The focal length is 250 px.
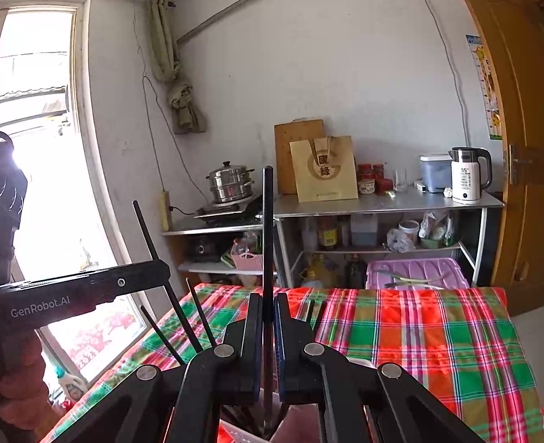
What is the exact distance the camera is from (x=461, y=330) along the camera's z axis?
31.5 centimetres

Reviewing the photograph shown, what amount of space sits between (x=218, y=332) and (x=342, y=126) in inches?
50.79

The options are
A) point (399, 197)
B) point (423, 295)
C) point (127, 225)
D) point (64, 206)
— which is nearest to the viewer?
point (423, 295)

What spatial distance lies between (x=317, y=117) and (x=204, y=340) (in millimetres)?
1333

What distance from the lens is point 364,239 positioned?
53.61 inches

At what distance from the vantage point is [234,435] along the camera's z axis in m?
0.187

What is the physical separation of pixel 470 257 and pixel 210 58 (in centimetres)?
201.2

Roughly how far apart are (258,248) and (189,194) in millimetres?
698

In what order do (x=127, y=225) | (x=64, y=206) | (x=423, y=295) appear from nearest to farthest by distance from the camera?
1. (x=423, y=295)
2. (x=127, y=225)
3. (x=64, y=206)

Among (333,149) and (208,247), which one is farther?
(208,247)

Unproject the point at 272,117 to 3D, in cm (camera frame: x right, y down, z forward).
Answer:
(0.7, -65.7, 146.9)

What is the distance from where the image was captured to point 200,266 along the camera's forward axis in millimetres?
1475

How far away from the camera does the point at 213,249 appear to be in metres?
1.489

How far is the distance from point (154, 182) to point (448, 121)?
1778 mm

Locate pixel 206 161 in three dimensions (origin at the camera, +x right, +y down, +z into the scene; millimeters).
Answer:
(-467, -433, 1700)

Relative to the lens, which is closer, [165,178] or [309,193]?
[309,193]

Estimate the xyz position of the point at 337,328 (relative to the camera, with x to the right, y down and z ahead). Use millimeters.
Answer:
(122, 194, 416)

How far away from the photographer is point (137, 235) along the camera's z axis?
1.251m

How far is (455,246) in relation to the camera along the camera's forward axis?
113.4 centimetres

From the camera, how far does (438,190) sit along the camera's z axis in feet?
3.478

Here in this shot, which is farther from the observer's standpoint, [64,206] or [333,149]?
[64,206]

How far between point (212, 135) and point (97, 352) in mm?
1755

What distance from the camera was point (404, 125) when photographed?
3.956ft
